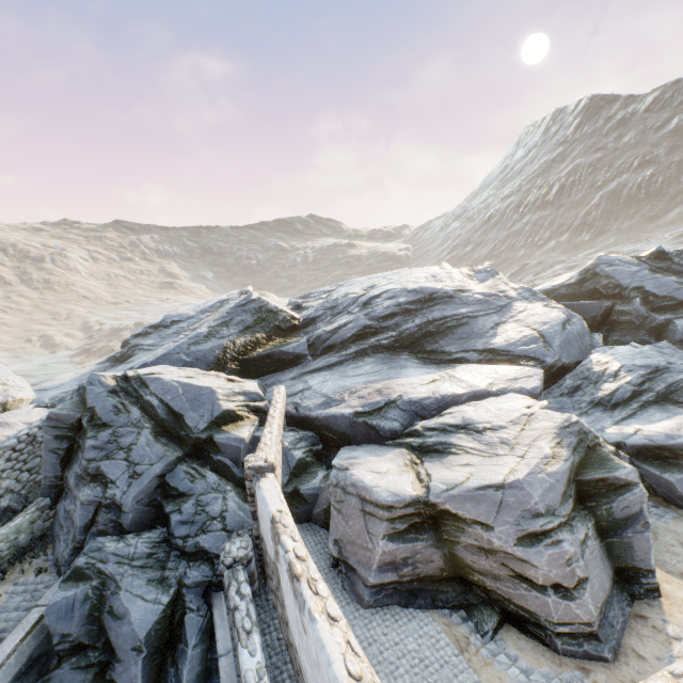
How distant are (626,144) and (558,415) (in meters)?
101

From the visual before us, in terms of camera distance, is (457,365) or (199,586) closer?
(199,586)

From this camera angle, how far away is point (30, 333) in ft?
248

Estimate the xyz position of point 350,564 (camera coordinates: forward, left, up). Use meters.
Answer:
(8.38, -0.22, -5.46)

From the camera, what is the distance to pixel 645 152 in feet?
236

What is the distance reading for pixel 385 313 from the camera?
17.4 meters

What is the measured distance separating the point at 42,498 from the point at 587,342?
22.2 m

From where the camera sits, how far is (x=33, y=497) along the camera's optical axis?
11625 millimetres

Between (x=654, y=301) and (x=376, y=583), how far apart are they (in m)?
19.3

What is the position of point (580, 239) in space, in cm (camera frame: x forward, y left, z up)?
(7075, -4941, 2111)

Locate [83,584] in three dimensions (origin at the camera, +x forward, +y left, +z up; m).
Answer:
(8.06, 6.08, -5.73)

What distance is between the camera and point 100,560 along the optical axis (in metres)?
8.27

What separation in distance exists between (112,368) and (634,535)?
21974 millimetres

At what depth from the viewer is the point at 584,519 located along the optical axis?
7352 millimetres

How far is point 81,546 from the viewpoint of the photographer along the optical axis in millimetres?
9016

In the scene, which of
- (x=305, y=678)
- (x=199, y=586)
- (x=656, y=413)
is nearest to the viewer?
(x=305, y=678)

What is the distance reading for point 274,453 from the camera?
30.0ft

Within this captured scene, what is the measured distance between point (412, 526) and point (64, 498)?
1097cm

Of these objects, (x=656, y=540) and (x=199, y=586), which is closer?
(x=199, y=586)

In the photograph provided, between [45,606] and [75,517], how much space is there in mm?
2014

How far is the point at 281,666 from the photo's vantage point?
22.1ft

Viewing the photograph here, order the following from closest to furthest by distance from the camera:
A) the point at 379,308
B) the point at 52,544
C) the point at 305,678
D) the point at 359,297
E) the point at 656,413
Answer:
the point at 305,678
the point at 52,544
the point at 656,413
the point at 379,308
the point at 359,297

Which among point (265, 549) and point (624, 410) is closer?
point (265, 549)
